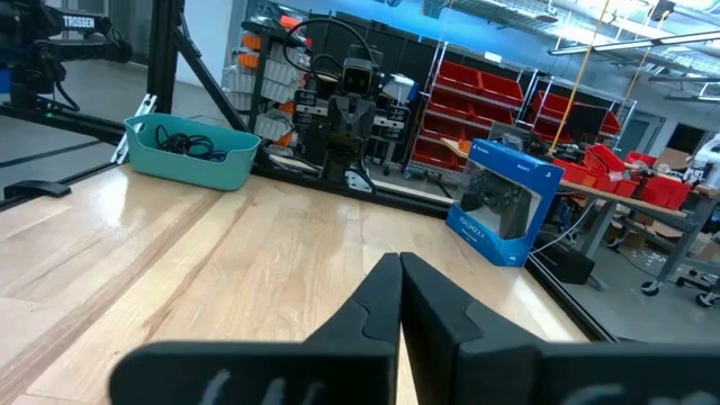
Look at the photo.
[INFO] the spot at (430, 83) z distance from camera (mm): 3881
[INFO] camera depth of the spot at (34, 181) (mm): 451
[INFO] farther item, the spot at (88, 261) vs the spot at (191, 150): spot at (191, 150)
